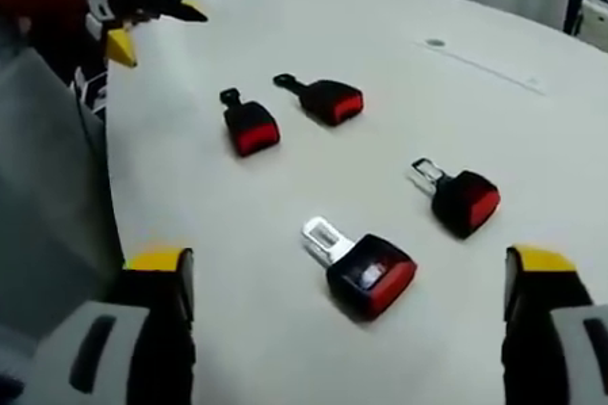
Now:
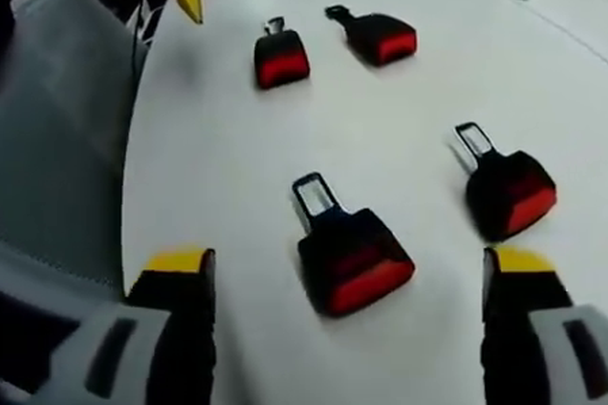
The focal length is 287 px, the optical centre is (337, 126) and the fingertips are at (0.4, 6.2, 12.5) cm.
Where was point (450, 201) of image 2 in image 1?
[421, 218]
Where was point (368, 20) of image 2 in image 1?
[318, 87]
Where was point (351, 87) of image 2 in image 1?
[316, 146]
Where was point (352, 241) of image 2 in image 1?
[369, 256]
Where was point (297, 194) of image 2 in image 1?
[306, 236]
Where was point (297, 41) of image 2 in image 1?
[263, 111]
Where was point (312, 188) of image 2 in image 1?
[318, 229]
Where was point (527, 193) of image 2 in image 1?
[477, 197]
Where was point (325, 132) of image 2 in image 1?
[308, 185]
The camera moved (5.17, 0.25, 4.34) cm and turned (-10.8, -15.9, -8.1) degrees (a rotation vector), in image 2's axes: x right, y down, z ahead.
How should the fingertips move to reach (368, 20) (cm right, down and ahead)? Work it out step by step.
In image 1: (318, 87)
Lens distortion: small
Without the rotation = (318, 87) rotated by (10.8, 15.9, 8.1) degrees = (410, 31)
Shift in x = 410 − 368 = 42 px
Pixels from centre = 410 − 337 = 73 px
Depth = (focal length × move right − pixels from centre × move ahead) / shift = (287 × 5.17 − 73 × 4.34) / 42 = (1483.79 − 316.82) / 42 = 1166.97 / 42 = 27.8 cm
Right of the camera ≈ 3.2 cm
Down from the camera ≈ -10.7 cm
From the fingertips = (right, down, depth) − fingertips = (3.2, -10.7, 27.8) − (0.4, 6.2, 12.5) = (2.8, -16.9, 15.3) cm
Between the fingers? no
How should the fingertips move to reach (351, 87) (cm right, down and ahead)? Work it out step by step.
In image 1: (316, 146)
Lens distortion: small
Without the rotation = (316, 146) rotated by (10.8, 15.9, 8.1) degrees = (398, 94)
Shift in x = 398 − 351 = 47 px
Pixels from centre = 398 − 337 = 61 px
Depth = (focal length × move right − pixels from centre × move ahead) / shift = (287 × 5.17 − 61 × 4.34) / 47 = (1483.79 − 264.74) / 47 = 1219.05 / 47 = 25.9 cm
Right of the camera = (x − centre x) × depth / focal length = (351 − 337) × 25.9 / 287 = 1.3 cm
Down from the camera = (y − centre y) × depth / focal length = (87 − 126) × 25.9 / 287 = -3.5 cm
From the fingertips = (right, down, depth) − fingertips = (1.3, -3.5, 25.9) − (0.4, 6.2, 12.5) = (0.9, -9.7, 13.4) cm
Between the fingers? no
